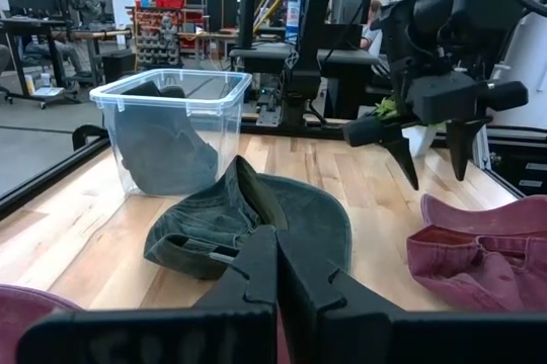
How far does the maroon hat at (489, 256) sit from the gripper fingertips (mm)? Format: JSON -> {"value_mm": 332}
